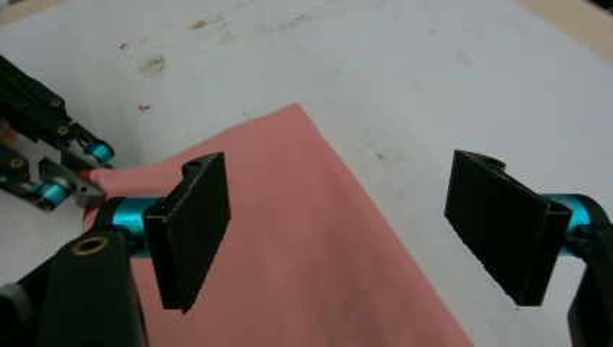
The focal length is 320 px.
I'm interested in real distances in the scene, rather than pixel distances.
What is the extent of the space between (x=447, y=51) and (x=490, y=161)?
22.5 centimetres

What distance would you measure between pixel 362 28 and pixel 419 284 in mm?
239

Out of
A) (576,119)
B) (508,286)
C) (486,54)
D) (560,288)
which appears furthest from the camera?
(486,54)

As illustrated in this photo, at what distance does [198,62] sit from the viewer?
299 mm

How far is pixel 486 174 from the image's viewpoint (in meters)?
0.086

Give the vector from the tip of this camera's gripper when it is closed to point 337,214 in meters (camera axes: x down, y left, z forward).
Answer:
(0.021, -0.012, 0.097)

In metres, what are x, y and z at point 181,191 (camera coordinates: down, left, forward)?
(0.005, 0.032, 0.080)

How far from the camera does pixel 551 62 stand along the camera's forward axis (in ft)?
0.854

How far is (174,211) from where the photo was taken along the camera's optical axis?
7.1 centimetres

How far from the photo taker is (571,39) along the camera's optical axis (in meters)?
0.272

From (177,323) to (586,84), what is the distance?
1.120 ft

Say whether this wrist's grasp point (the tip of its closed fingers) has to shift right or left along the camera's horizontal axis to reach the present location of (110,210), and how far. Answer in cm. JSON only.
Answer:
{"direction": "left", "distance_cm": 5.6}

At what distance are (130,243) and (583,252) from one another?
10.1cm

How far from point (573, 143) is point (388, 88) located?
0.137 m

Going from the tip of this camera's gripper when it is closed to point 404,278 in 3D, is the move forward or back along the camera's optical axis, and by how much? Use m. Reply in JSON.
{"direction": "forward", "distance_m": 0.073}

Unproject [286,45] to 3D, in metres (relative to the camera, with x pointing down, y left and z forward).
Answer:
(-0.122, 0.018, 0.301)

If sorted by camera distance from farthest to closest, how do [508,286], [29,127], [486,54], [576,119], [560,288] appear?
[486,54], [576,119], [29,127], [560,288], [508,286]

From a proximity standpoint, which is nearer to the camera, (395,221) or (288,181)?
(395,221)

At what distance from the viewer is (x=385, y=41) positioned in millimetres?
292

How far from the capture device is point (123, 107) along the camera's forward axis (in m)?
0.278

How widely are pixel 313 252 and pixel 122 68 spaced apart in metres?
0.262

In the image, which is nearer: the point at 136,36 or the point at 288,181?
the point at 288,181

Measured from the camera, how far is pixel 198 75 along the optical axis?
11.41 inches

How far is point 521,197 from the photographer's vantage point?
0.244 ft

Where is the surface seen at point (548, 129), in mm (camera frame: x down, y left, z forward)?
(-32, -178, 229)

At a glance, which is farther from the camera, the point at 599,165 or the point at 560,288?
the point at 599,165

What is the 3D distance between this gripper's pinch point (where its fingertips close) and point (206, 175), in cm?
4.4
